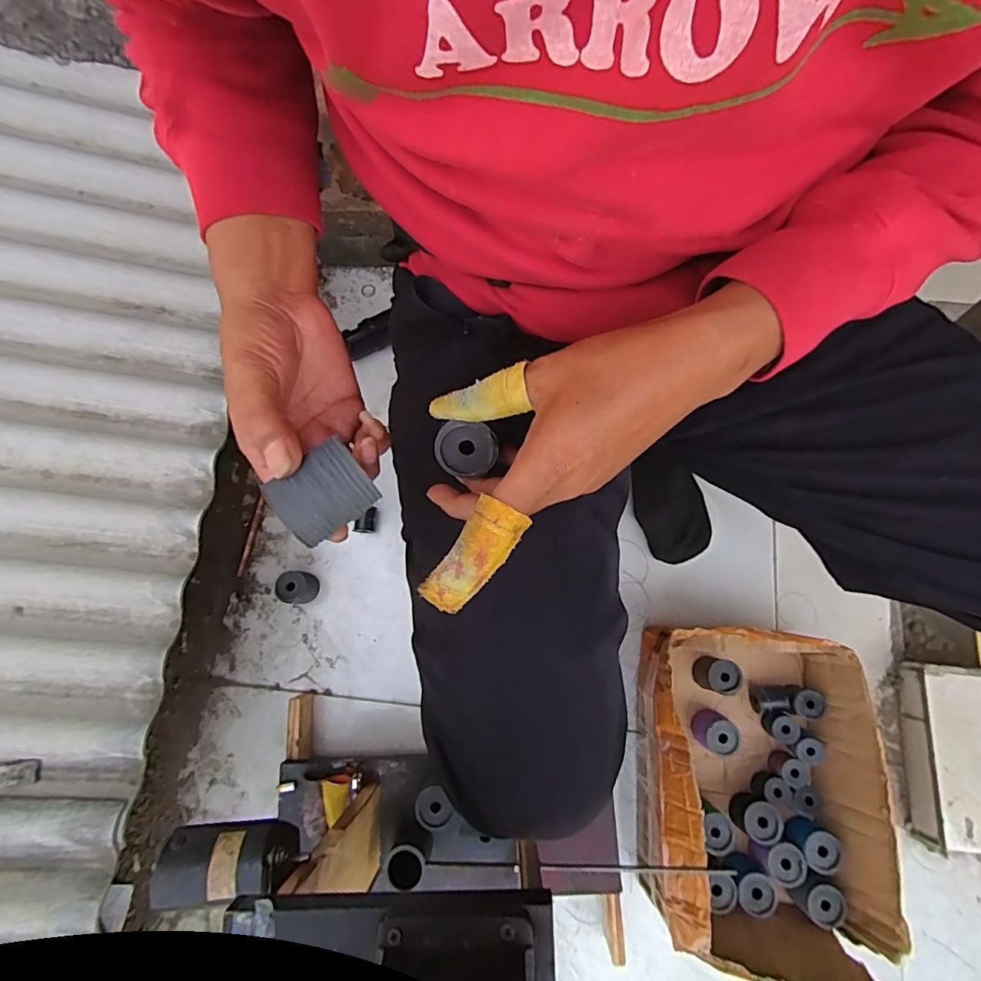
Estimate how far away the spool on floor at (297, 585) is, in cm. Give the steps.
Edge pixels: (274, 588), (320, 588)
Real span ≈ 6.5 cm
Apparent span = 320 - 274 = 46 px
Focal length ≈ 500 px
Depth = focal length · real span / apparent span = 500 · 6.5 / 46 = 70.7 cm
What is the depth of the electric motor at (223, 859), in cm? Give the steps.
Edge pixels: (152, 870), (298, 858)
Real span ≈ 11.8 cm
Apparent span = √((298 - 152)² + (870 - 858)²) = 146 px
Depth = focal length · real span / apparent span = 500 · 11.8 / 146 = 40.4 cm
